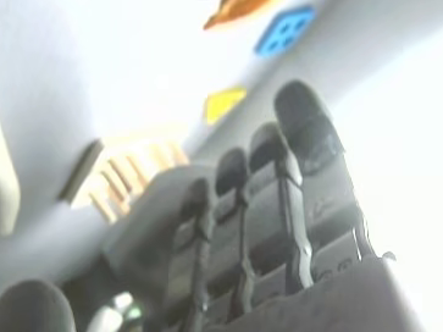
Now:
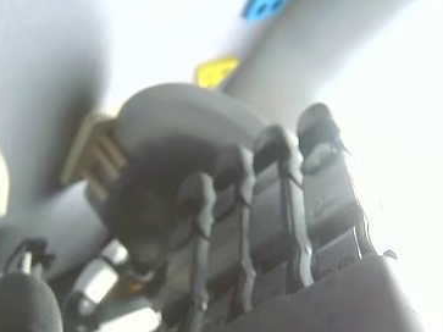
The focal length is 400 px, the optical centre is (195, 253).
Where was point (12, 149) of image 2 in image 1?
[26, 170]
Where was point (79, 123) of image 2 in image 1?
[89, 150]
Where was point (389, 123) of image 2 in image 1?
[389, 158]
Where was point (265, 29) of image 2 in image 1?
[274, 64]
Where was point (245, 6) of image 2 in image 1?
[259, 42]
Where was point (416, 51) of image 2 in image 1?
[418, 92]
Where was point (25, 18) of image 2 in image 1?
[55, 52]
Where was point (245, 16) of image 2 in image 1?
[258, 51]
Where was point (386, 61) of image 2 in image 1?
[388, 100]
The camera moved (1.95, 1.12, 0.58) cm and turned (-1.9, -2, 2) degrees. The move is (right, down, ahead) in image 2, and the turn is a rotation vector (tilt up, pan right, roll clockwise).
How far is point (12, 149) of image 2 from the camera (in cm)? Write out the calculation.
Same point in image 1: (26, 170)
Lens distortion: small
Corrected for the turn = (26, 170) rotated by (1.9, 2, -2) degrees = (38, 163)
Parallax in x = 38 − 12 = 26 px
Pixels from centre = 38 − 195 = -157 px
Depth = (focal length × move right − pixels from centre × move ahead) ÷ parallax = (400 × 1.95 − (-157) × 0.58) ÷ 26 = (780 − (-91.06)) ÷ 26 = 871.06 ÷ 26 = 33.5 cm
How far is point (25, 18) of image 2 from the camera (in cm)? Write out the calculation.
Same point in image 1: (55, 52)
Lens distortion: small
Corrected for the turn = (55, 52) rotated by (1.9, 2, -2) degrees = (61, 42)
Parallax in x = 61 − 25 = 36 px
Pixels from centre = 61 − 195 = -134 px
Depth = (focal length × move right − pixels from centre × move ahead) ÷ parallax = (400 × 1.95 − (-134) × 0.58) ÷ 36 = (780 − (-77.72)) ÷ 36 = 857.72 ÷ 36 = 23.8 cm
